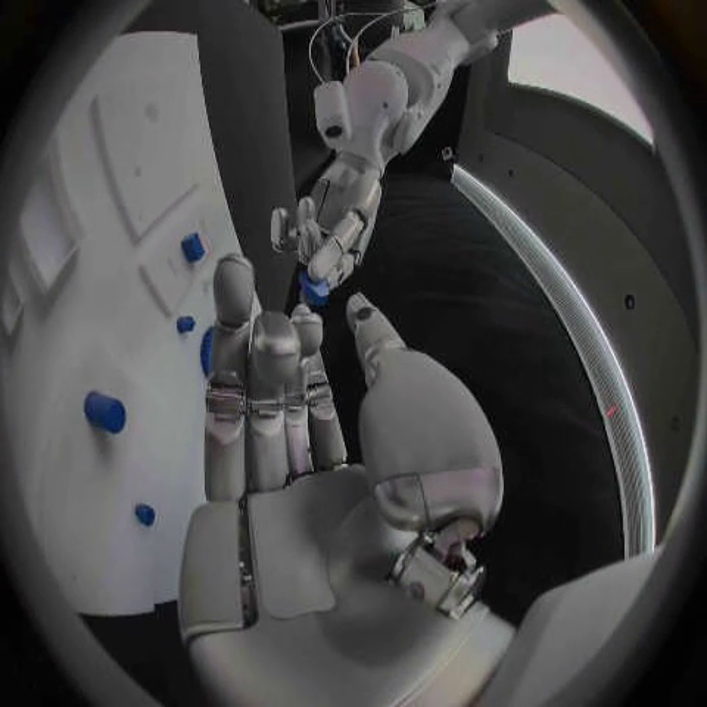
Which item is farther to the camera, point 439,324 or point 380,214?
point 380,214

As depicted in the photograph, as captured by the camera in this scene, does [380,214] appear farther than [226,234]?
Yes

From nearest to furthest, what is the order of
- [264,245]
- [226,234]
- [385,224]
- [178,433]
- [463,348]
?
[178,433], [226,234], [264,245], [463,348], [385,224]

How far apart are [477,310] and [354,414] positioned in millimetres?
855

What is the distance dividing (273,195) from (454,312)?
952 mm

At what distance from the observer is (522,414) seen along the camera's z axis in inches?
26.68

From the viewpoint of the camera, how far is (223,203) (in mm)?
209

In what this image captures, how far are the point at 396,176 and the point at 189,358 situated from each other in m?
2.862

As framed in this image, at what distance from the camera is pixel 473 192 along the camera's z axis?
6.254 feet

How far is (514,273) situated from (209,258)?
73.70 inches

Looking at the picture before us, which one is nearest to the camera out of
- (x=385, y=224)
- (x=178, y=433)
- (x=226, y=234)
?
(x=178, y=433)

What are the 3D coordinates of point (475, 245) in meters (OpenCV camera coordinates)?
(1.055, -0.717, 1.363)

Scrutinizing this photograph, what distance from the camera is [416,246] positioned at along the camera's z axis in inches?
50.26

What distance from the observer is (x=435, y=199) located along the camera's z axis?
1.815 meters

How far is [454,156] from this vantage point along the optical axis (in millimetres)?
2074

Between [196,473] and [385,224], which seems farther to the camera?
[385,224]

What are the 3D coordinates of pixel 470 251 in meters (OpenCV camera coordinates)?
(0.957, -0.637, 1.304)

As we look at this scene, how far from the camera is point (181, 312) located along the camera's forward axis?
0.163m

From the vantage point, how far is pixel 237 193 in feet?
0.800

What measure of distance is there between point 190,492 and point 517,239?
244.2cm

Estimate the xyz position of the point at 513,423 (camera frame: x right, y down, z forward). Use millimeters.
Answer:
(716, 247, 662)

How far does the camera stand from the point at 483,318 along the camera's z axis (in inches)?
37.56

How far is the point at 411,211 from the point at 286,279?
5.132 ft
